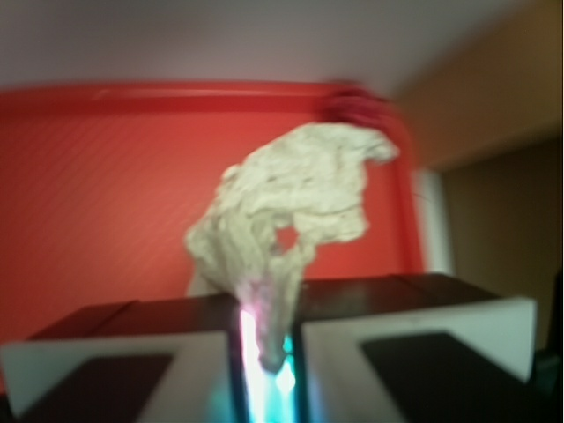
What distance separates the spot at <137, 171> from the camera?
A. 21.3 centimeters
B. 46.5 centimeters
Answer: A
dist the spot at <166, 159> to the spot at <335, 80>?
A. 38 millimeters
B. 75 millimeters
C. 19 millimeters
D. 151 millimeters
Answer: D
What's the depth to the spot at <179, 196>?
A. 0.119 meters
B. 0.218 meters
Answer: B
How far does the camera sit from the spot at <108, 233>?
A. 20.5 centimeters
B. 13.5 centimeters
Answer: A
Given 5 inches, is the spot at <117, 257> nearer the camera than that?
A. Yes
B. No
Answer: B
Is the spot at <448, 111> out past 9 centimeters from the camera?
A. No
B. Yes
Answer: B
